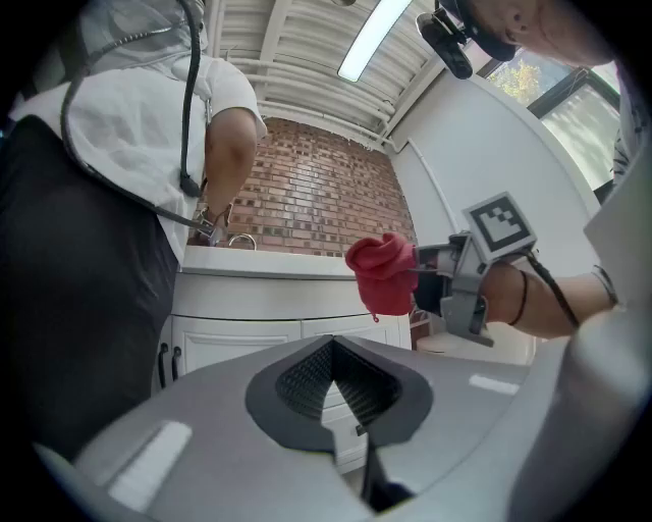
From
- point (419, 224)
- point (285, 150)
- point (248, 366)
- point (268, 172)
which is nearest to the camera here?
point (248, 366)

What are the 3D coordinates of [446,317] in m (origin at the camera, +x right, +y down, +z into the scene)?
(0.145, 0.073, 0.151)

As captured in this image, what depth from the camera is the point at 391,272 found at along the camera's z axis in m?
0.203

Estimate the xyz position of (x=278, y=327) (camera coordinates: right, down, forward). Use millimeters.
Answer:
(-106, 158, 315)

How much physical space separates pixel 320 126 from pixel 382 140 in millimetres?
901

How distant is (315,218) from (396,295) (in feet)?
2.978

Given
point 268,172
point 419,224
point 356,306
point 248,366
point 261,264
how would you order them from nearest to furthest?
point 248,366 < point 261,264 < point 356,306 < point 268,172 < point 419,224

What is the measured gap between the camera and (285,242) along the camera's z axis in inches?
35.63

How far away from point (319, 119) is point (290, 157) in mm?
934

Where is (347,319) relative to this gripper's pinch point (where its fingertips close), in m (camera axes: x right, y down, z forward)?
(0.048, 0.109, 0.268)

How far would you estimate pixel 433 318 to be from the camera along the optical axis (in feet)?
3.413

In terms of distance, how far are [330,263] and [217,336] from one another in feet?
0.999

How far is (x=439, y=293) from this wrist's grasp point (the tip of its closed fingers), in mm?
154

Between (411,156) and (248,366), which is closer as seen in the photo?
(248,366)

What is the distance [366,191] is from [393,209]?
0.340m

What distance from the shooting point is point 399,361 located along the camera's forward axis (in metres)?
0.065

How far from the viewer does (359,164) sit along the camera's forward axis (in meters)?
1.505

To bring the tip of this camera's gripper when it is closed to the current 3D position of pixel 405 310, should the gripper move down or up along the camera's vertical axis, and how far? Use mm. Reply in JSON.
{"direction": "down", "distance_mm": 27}

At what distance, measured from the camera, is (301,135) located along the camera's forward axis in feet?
4.434

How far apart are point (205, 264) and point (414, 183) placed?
1.922 metres

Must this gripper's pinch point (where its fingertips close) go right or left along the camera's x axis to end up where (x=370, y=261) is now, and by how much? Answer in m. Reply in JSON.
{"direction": "right", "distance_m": 0.054}

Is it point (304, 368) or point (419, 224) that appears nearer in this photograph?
point (304, 368)

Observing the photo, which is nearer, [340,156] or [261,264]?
[261,264]

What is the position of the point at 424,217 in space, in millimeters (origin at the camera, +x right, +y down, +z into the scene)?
(977, -393, 1356)

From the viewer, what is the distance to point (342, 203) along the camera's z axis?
3.913 feet

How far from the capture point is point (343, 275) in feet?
1.237

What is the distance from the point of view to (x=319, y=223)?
1.039 metres
